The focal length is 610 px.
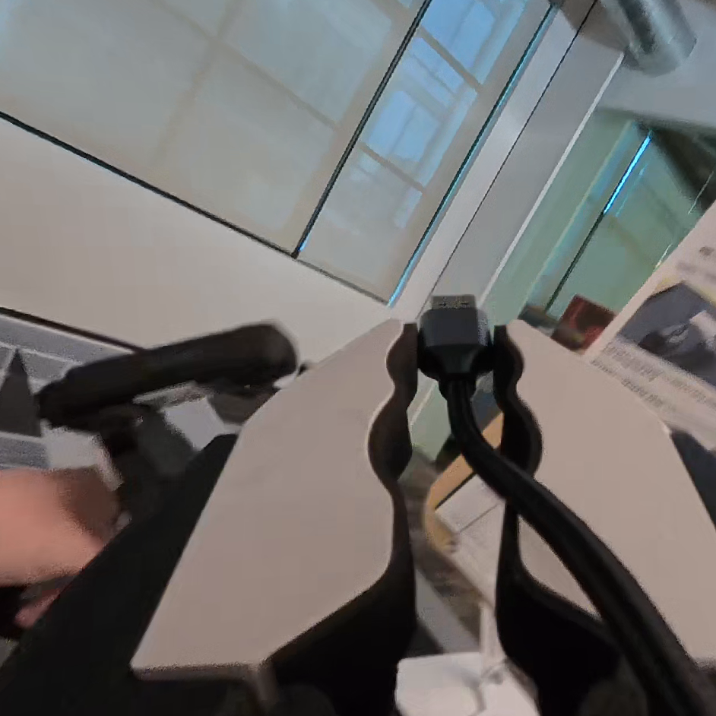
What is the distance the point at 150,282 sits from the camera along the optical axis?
3.065m

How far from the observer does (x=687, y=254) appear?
1.714 feet

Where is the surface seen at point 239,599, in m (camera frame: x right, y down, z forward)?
(-0.012, 0.028, 0.073)

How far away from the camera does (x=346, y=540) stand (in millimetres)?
79

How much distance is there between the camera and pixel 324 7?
2.976 m

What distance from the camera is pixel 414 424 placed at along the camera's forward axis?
3.919 meters

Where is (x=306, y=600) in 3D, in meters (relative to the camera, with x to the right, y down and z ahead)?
(-0.005, 0.028, 0.072)

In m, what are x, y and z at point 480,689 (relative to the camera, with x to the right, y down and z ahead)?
(0.121, 0.313, 0.560)

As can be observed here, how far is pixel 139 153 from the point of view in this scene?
9.467 ft

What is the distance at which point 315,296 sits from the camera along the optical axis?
3.512 m

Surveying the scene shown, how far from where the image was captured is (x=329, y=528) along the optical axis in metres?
0.080

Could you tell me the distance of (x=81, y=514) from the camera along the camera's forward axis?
1.037 feet
